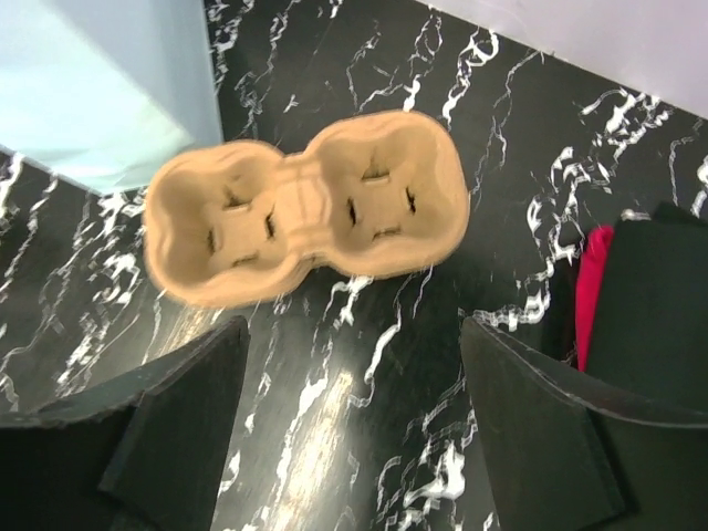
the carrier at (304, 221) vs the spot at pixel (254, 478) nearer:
the carrier at (304, 221)
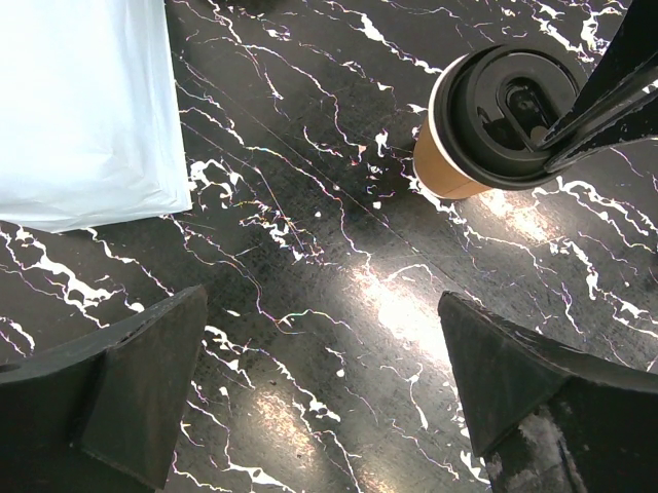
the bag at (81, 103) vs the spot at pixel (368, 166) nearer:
the bag at (81, 103)
